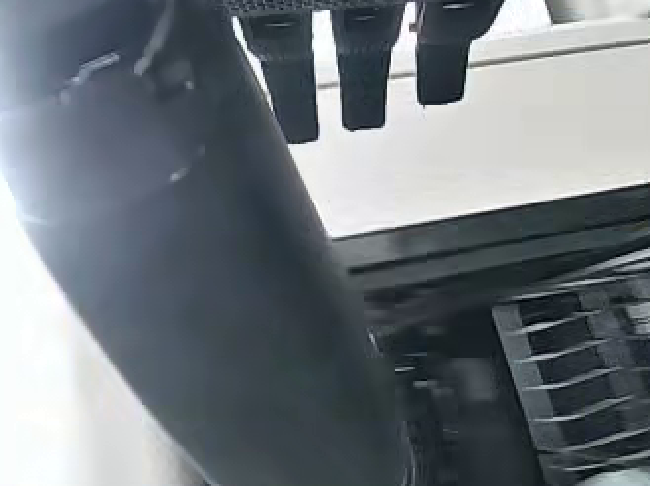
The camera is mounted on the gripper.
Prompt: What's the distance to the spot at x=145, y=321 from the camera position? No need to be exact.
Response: 6 cm

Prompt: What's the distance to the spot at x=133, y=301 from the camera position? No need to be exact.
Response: 6 cm

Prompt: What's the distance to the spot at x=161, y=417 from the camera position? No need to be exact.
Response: 7 cm

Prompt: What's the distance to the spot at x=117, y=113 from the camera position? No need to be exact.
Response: 5 cm

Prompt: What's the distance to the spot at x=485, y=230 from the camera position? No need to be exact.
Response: 39 cm

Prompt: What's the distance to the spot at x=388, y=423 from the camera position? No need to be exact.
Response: 8 cm

